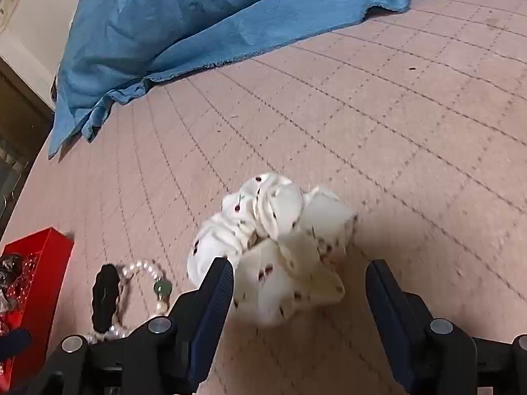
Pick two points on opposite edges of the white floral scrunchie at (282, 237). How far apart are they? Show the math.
Real span ≈ 7.1 cm
Edge pixels: (251, 323), (294, 183)
Apparent span = √((294 - 251)² + (323 - 183)²) = 146 px
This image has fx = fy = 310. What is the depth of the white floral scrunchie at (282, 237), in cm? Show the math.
Depth = focal length · real span / apparent span = 310 · 7.1 / 146 = 15.1 cm
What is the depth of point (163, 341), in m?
0.069
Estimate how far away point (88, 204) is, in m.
0.324
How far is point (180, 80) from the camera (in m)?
0.403
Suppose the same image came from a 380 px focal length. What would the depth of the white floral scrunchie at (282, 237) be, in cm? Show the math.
Depth = focal length · real span / apparent span = 380 · 7.1 / 146 = 18.5 cm
